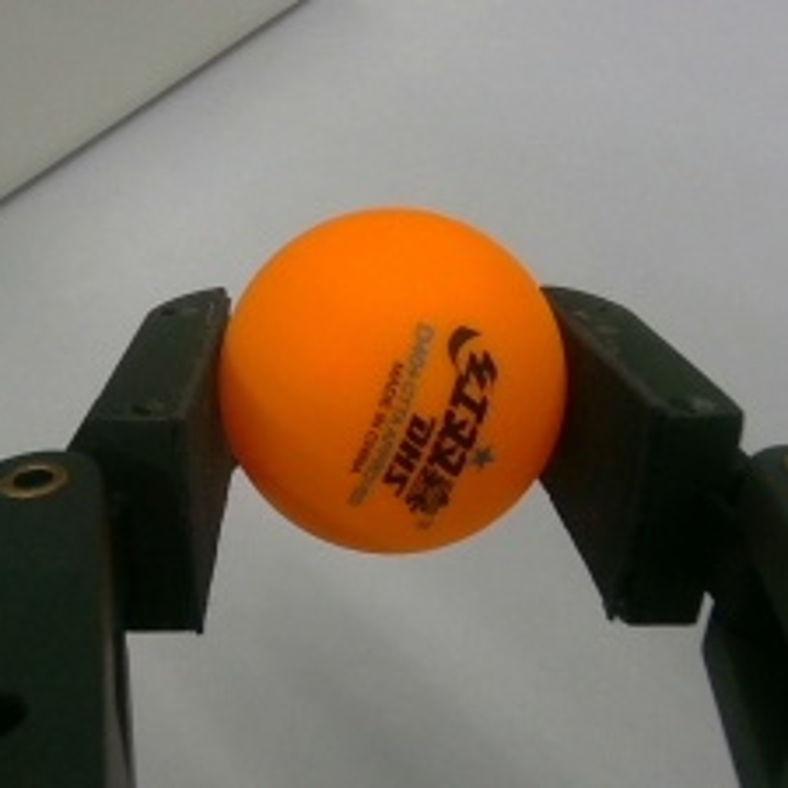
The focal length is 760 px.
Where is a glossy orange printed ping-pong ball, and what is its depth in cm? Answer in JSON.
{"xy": [394, 369], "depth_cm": 8.1}
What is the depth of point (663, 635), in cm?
16.6
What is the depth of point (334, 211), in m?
0.274
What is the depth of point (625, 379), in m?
0.080
